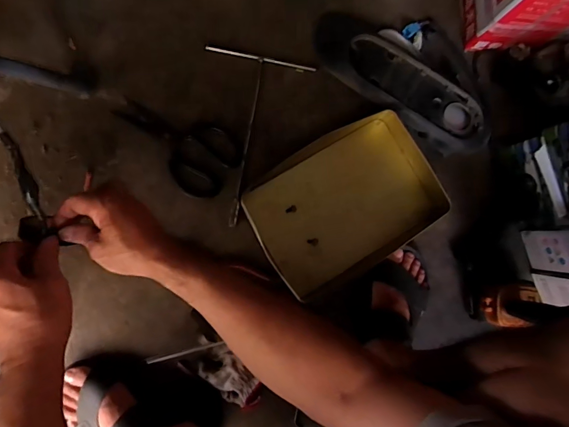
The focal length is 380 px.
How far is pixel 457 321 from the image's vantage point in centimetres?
68.3

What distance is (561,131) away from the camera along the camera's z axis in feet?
1.92

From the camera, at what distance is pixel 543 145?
629 mm

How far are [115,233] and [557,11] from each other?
75.6 cm

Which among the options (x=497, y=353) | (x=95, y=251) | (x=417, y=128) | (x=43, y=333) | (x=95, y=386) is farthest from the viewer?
(x=417, y=128)

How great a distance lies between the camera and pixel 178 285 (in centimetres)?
40.5

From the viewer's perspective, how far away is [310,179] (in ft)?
2.20

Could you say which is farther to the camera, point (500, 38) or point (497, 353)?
point (500, 38)

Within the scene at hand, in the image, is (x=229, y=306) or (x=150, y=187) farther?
(x=150, y=187)

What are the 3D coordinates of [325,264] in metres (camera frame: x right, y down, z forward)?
(0.072, 0.090, 0.672)

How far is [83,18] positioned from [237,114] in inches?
12.33

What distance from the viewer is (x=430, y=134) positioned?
2.243ft

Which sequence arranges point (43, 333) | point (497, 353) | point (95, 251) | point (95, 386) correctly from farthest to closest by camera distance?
point (95, 386) → point (95, 251) → point (43, 333) → point (497, 353)

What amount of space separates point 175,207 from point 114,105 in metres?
0.20

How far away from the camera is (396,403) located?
31.4cm

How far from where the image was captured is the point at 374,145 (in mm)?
702

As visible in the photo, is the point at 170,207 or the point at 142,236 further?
the point at 170,207

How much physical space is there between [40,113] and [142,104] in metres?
0.16

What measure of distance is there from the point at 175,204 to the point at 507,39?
68.9 cm

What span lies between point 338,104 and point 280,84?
0.11 m

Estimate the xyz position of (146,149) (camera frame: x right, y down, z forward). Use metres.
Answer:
(-0.232, -0.109, 0.653)

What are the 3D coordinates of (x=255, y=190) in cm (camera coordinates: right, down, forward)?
(-5.0, -4.1, 67.1)

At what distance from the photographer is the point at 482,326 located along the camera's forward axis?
662mm
